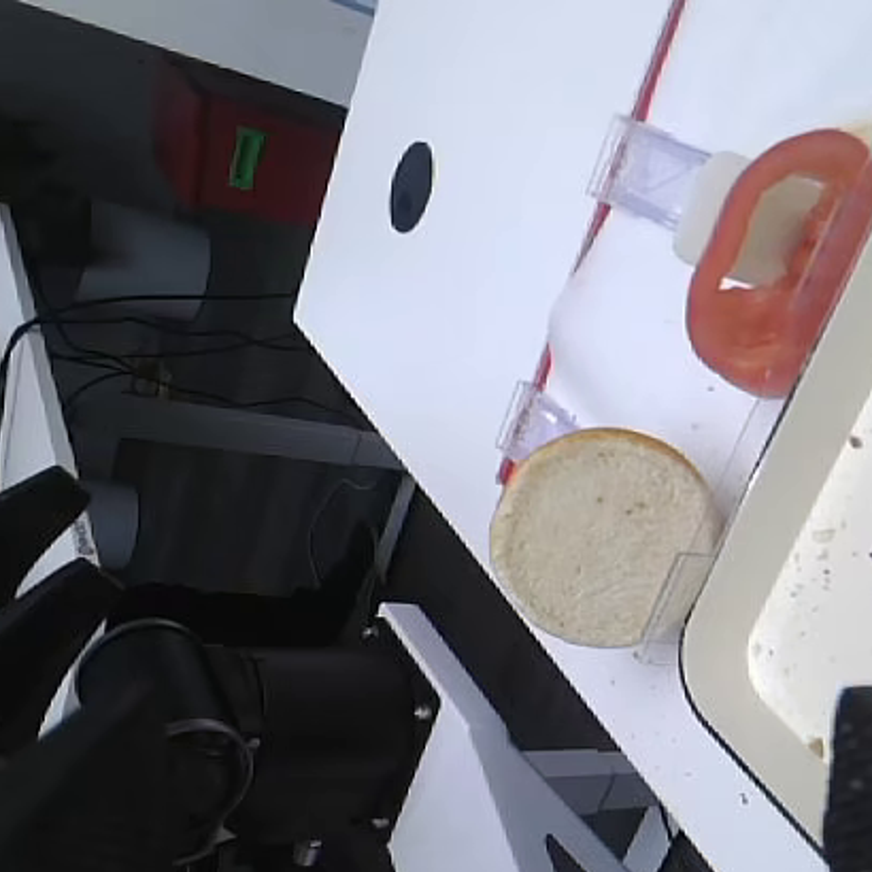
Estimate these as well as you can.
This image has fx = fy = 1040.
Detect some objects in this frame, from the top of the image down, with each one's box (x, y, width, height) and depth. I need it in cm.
red box: [155, 64, 185, 161], 170.9 cm
sesame burger bun: [489, 430, 234, 217], 38.9 cm

